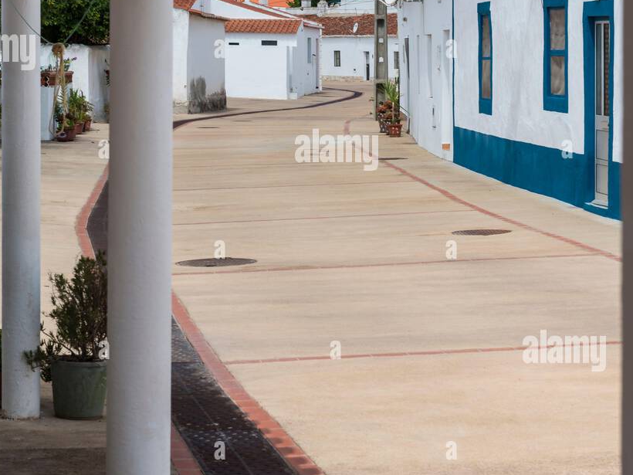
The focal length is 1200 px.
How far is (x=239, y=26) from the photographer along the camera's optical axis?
60950 mm

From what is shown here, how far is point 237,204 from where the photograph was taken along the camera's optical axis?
18.7 meters

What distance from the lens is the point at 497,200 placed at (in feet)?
61.2

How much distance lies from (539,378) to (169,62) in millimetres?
4143

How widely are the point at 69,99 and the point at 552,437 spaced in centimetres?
2666

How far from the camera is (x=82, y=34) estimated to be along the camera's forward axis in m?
36.9

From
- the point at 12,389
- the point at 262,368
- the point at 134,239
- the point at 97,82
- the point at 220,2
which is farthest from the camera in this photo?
the point at 220,2

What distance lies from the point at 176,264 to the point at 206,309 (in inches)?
101

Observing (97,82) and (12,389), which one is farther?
(97,82)

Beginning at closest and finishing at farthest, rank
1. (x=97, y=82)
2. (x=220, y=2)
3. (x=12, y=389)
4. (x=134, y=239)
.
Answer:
(x=134, y=239) < (x=12, y=389) < (x=97, y=82) < (x=220, y=2)

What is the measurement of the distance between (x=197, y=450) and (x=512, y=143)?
1468 cm

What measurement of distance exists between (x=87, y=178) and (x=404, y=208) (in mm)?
7555

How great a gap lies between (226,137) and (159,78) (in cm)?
2829

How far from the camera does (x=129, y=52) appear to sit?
16.2 ft

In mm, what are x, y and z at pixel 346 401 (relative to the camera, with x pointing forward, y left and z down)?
(7726, -190, 1044)

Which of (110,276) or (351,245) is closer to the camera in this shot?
(110,276)

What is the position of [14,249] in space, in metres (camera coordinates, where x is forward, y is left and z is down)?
(7.43, 1.86, 0.07)

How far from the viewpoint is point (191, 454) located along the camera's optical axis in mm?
6675

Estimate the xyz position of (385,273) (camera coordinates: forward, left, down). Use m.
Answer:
(12.40, -0.71, 0.37)

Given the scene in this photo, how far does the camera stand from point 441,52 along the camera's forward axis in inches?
1064

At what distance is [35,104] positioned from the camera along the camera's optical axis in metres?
7.50

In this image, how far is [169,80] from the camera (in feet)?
16.7

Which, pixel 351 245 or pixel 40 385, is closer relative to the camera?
pixel 40 385
